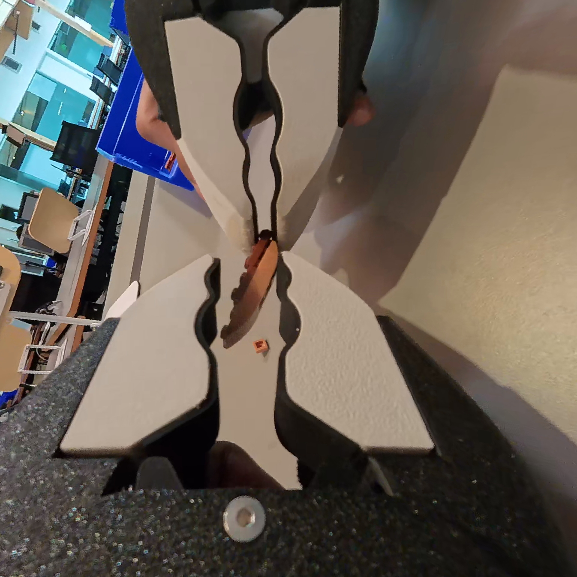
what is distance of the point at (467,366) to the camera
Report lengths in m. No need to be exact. About 0.13 m
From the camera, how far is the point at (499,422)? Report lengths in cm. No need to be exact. About 12 cm
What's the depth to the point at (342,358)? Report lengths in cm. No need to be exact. About 8 cm
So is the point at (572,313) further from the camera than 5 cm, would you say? Yes
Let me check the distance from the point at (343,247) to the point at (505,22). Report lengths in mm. About 117 mm
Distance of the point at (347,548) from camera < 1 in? No
